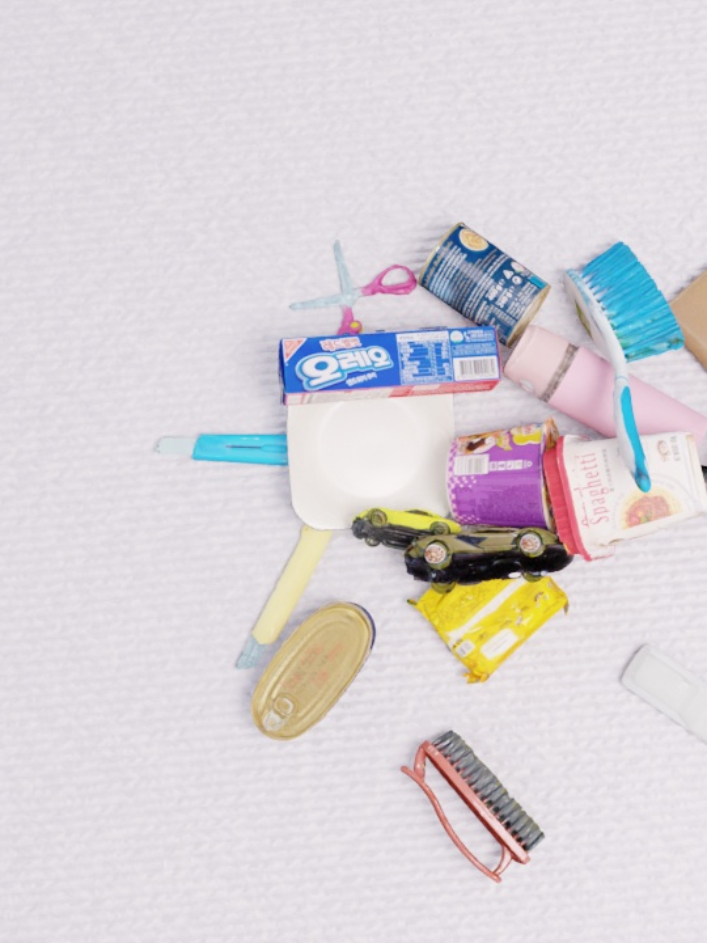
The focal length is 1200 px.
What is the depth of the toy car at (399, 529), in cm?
113.6
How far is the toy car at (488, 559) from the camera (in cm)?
111.6
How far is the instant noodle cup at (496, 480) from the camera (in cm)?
114.5
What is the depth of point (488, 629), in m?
1.141
